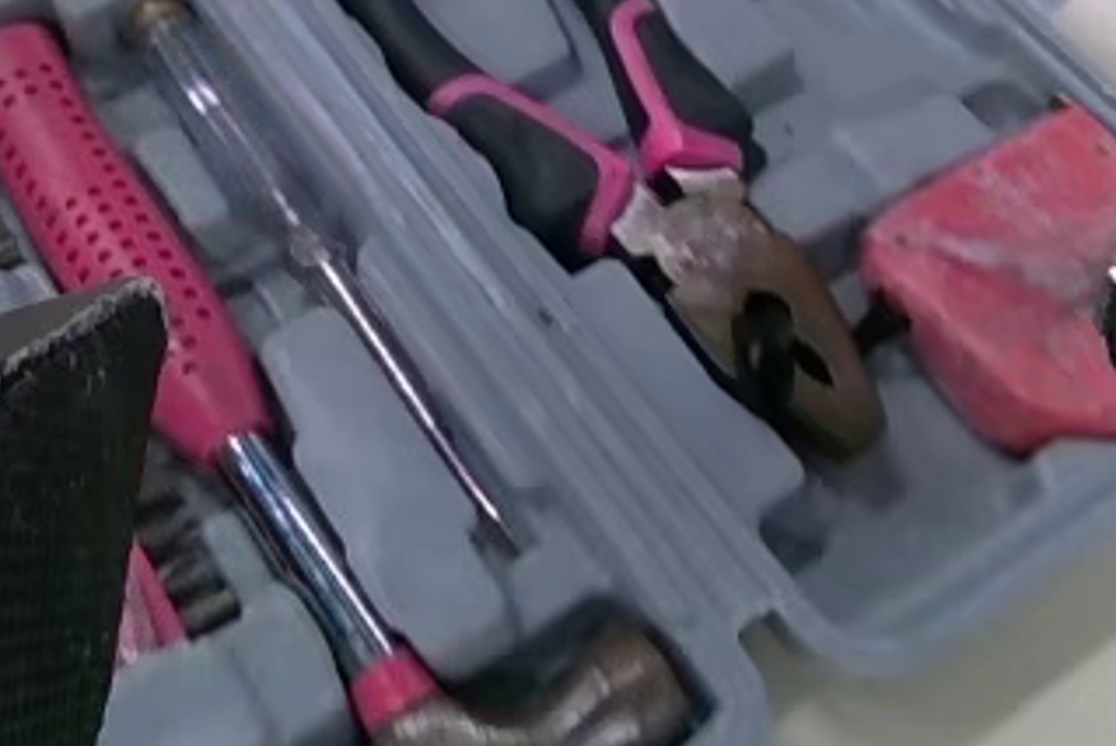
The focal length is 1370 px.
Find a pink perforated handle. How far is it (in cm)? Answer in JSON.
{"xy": [99, 222], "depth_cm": 24.4}
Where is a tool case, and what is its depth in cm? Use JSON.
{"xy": [876, 15], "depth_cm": 28.0}
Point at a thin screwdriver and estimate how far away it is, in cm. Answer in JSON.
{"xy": [159, 22], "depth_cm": 27.5}
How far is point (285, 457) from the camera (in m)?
0.228
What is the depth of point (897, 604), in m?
0.210
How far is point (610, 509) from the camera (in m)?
0.216
